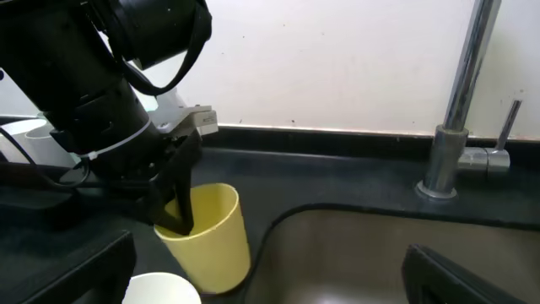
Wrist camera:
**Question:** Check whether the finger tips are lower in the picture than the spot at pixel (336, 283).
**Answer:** No.

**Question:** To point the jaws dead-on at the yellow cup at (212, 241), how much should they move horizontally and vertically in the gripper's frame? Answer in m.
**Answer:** It's 0.048m left and 0.093m down in the gripper's frame.

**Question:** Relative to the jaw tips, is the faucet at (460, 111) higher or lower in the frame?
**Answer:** The faucet at (460, 111) is higher in the frame.

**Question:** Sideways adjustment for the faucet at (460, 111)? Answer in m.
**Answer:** I'd say 0.241m right.

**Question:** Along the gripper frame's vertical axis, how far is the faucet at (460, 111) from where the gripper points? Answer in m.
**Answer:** In the gripper's own frame, the vertical correction needed to align with the faucet at (460, 111) is 0.041m down.

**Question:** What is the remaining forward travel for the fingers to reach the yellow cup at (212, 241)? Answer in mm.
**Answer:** Close to 95mm.

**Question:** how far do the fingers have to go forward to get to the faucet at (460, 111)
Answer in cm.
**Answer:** It's 27.2cm.

